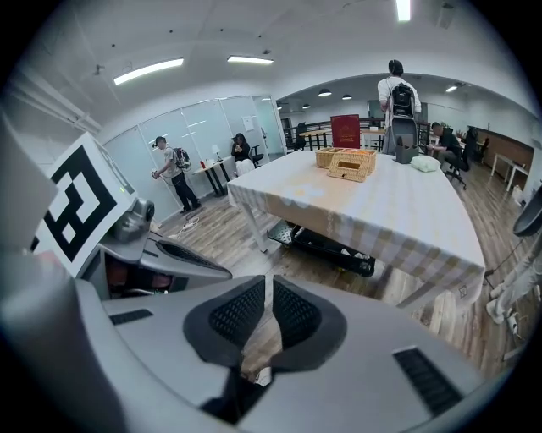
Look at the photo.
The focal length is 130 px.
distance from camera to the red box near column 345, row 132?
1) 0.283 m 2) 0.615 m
2
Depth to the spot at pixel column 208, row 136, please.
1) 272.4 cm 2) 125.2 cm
1
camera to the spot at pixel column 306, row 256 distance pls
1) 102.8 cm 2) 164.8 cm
1
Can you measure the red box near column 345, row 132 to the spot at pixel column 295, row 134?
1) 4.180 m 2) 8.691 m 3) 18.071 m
1
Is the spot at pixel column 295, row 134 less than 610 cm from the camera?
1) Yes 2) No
1
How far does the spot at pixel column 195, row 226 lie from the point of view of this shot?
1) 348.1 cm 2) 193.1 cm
2
